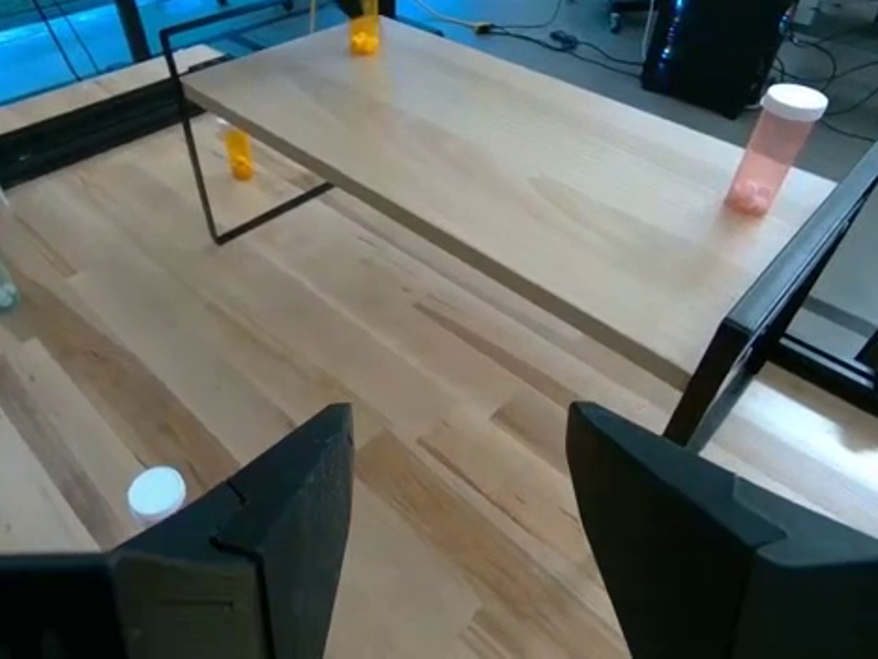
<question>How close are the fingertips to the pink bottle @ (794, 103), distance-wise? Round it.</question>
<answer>0.27 metres</answer>
